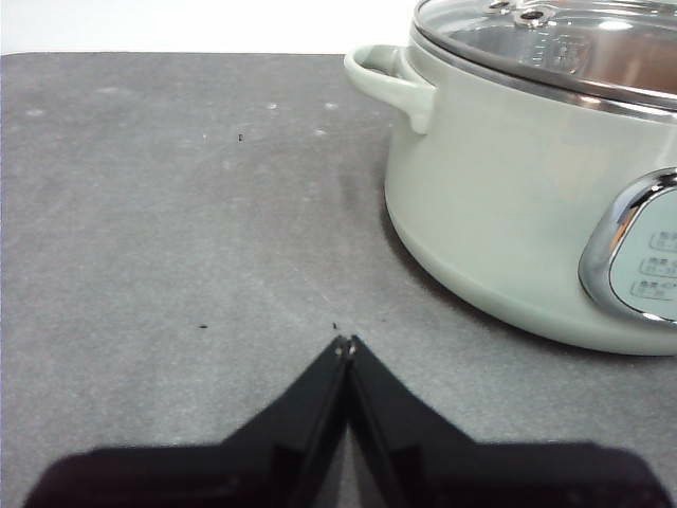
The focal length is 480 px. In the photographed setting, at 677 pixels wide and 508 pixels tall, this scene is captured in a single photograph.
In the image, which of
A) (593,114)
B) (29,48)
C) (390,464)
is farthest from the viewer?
(29,48)

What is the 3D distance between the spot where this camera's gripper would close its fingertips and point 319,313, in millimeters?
148

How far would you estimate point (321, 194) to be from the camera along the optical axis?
0.386 m

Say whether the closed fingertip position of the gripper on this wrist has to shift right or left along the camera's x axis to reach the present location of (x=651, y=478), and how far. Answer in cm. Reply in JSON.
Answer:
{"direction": "right", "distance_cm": 3.4}

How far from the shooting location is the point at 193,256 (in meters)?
0.318

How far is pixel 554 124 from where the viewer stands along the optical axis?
191mm

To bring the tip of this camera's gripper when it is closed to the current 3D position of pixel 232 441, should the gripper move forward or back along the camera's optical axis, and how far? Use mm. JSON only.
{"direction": "back", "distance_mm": 52}

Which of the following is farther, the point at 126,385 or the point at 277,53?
the point at 277,53

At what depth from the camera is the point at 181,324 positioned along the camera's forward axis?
27.0cm

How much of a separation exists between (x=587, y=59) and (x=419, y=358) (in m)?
0.255

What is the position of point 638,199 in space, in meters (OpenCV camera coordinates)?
(0.112, -0.021, 0.185)

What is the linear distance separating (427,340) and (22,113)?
0.476 metres

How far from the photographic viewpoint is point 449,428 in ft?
0.270

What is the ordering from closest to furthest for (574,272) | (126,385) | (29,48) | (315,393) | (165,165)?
1. (315,393)
2. (574,272)
3. (126,385)
4. (165,165)
5. (29,48)

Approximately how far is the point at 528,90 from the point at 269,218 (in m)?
0.212

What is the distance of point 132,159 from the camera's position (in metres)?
0.421

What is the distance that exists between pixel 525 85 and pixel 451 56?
0.042 m

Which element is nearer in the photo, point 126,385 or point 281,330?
point 126,385

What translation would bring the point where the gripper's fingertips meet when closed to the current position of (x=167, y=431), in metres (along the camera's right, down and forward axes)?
(-0.081, 0.053, 0.087)

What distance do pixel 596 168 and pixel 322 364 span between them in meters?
0.142

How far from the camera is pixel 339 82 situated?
594mm

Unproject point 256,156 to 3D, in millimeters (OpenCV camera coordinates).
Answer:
(-81, -89, 435)

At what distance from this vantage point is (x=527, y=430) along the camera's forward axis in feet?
0.741

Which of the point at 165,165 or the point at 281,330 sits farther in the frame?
the point at 165,165

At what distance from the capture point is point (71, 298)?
283 mm

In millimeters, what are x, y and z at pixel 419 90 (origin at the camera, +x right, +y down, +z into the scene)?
(35, -79, 231)

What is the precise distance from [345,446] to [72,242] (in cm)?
23.4
